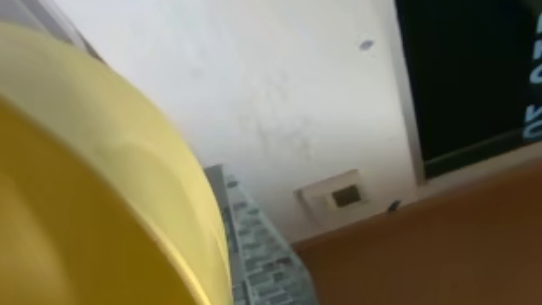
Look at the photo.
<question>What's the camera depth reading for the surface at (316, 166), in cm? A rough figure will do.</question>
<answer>About 104 cm.</answer>
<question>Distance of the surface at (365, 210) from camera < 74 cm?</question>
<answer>No.</answer>
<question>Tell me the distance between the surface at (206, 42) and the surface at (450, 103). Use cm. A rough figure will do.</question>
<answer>About 46 cm.</answer>
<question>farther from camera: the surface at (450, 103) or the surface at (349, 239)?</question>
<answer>The surface at (349, 239).</answer>
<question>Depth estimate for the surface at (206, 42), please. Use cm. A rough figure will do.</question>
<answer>About 74 cm.</answer>
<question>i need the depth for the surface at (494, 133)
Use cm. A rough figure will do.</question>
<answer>About 109 cm.</answer>
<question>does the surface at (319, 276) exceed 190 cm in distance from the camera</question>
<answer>No.</answer>
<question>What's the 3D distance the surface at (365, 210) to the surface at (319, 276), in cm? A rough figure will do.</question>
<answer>About 17 cm.</answer>
